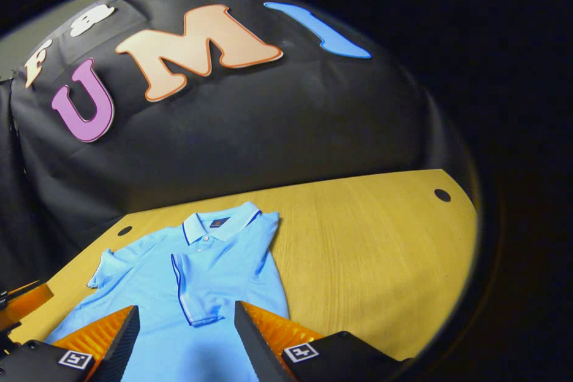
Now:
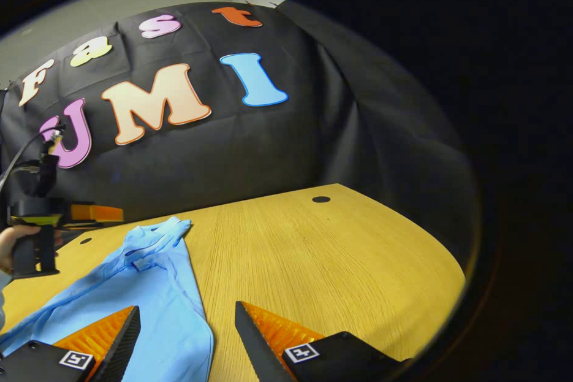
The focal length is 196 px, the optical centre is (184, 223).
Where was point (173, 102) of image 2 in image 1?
[222, 42]
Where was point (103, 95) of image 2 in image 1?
[118, 48]
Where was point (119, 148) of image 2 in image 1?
[153, 106]
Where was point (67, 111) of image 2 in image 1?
[75, 76]
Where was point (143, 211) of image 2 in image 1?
[202, 188]
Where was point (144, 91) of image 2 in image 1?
[175, 35]
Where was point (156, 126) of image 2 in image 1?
[203, 71]
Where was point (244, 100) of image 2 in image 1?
[323, 46]
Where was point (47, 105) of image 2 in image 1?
[54, 77]
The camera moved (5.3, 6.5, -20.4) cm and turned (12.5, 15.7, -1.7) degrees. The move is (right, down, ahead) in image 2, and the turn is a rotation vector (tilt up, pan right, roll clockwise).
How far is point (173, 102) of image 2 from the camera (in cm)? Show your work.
Match in image 1: (222, 42)
Lens distortion: too large to triangulate
Depth ≈ 55.9 cm
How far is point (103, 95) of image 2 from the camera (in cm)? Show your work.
Match in image 1: (118, 48)
Lens distortion: too large to triangulate
Depth ≈ 56.7 cm
